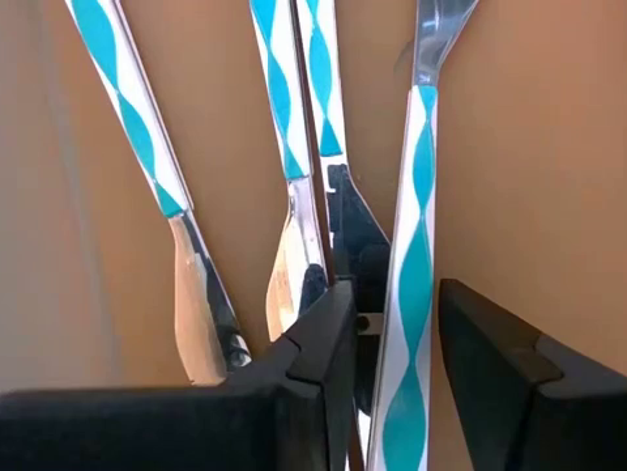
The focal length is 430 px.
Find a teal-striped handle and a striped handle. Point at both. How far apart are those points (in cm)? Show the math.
Teal-striped handle: at (280, 80), depth ≈ 10.5 cm
Striped handle: at (99, 41), depth ≈ 10.7 cm
Gap in the image plane ≈ 4.8 cm
Depth gap = 10.7 − 10.5 = 0.2 cm
Total distance = √(gap in the image plane² + depth gap²) = √(4.8² + 0.2²) = 4.8 cm
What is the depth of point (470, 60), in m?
0.11
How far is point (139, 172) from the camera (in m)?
0.11
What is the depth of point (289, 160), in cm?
10.5
